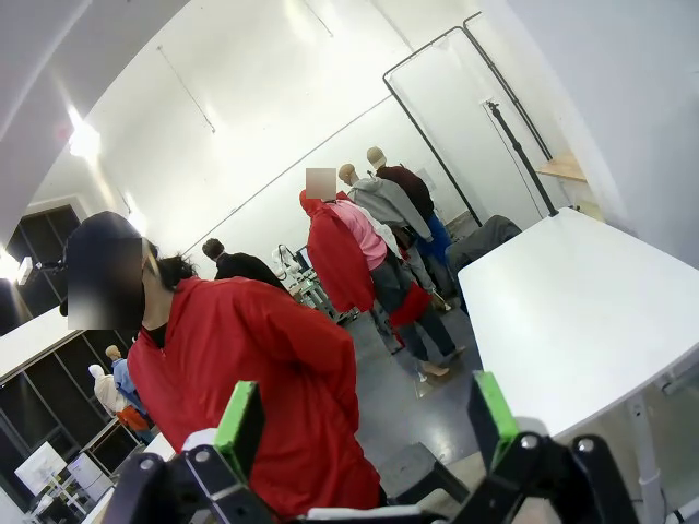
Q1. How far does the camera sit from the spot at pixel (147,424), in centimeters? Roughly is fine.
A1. Around 430 cm

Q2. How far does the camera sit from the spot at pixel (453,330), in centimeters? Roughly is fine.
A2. Around 313 cm

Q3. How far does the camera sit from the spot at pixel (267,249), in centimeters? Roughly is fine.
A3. Around 540 cm

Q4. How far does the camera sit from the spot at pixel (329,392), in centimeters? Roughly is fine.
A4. Around 85 cm

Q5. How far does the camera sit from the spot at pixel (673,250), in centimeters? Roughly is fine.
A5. Around 113 cm

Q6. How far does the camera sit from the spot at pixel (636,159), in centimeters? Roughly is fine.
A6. Around 108 cm

